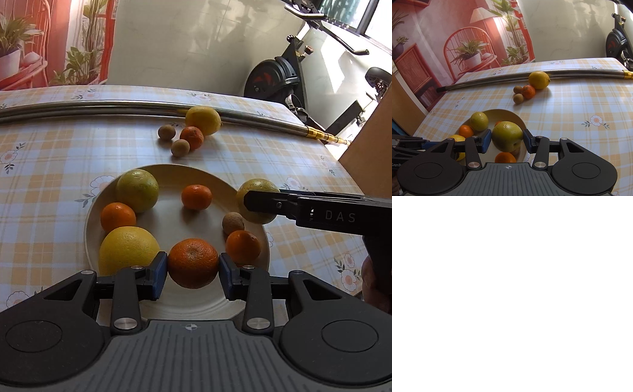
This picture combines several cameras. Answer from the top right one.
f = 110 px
Estimate how far from the lens the green orange @ 507,136 is.
130 mm.
What is the distance between the camera and the spot at pixel 515,109?
302 mm.
Which is more close to camera, the spot at pixel 593,145 or the spot at pixel 499,71?
The spot at pixel 593,145.
Estimate the distance that separates the green orange @ 507,136 and the spot at pixel 515,109.
175 mm.
From this vantage point, how far off is the spot at pixel 537,113?
267 mm.
Tell which is farther away: the spot at pixel 587,116 or the spot at pixel 468,66.
The spot at pixel 468,66.
Measure the spot at pixel 537,113 to the spot at pixel 499,71, straight line.
342 mm.
